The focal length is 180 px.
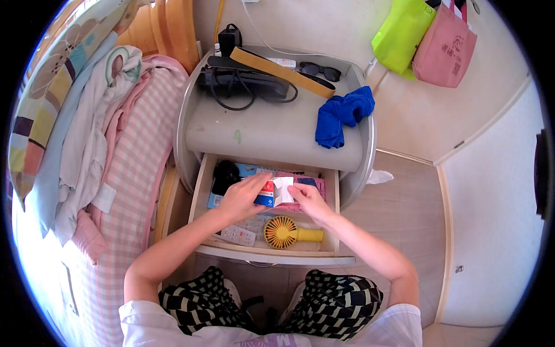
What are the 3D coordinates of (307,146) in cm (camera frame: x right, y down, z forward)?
(6.9, -6.7, 42.1)

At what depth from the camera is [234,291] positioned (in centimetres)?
59.0

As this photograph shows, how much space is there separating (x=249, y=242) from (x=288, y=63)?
1.900 ft

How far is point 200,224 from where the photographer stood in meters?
0.337

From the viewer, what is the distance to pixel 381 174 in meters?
0.763

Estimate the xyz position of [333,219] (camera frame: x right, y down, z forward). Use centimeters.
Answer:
(11.6, 9.4, 35.4)

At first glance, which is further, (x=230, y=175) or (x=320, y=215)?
(x=230, y=175)

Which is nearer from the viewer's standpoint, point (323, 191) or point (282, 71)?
point (282, 71)

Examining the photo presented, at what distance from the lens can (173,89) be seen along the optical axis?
410mm

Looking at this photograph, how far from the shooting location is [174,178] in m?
0.470

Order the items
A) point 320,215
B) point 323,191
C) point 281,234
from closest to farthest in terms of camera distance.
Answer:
point 320,215, point 281,234, point 323,191

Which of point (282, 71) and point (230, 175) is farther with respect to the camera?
point (230, 175)

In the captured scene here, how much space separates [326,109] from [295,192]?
0.223 meters

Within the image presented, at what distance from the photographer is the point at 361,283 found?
0.294 m

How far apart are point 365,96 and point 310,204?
1.028 feet

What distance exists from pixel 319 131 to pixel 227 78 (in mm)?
261

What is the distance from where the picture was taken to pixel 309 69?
52.6 centimetres

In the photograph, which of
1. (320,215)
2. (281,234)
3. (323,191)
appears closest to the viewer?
(320,215)

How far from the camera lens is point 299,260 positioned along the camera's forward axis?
1.186ft

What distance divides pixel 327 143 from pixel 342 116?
0.095m

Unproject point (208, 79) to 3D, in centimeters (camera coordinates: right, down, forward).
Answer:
(-16.5, -22.4, 35.4)

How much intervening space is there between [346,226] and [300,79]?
14.05 inches

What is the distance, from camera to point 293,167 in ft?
2.041
